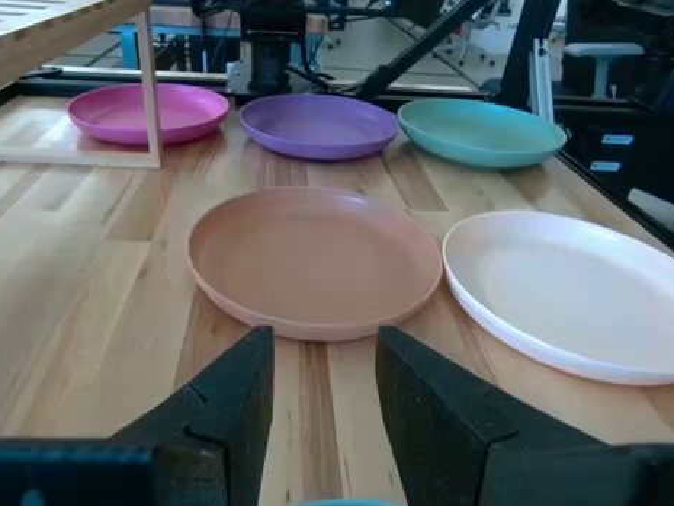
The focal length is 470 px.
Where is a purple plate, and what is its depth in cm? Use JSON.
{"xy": [310, 125], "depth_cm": 61.6}
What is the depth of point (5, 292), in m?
0.320
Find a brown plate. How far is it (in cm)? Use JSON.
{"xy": [317, 263], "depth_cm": 36.8}
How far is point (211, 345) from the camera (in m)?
0.289
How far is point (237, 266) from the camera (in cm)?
35.9
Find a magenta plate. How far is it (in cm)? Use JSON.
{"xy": [106, 109], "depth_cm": 61.4}
